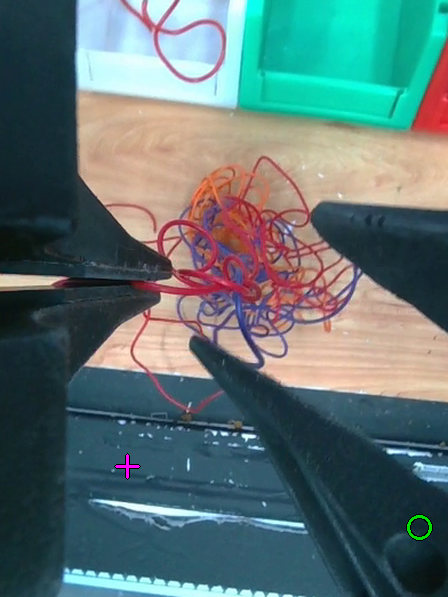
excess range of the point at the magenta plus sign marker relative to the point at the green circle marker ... 30.2 cm
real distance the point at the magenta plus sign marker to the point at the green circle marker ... 33.3 cm
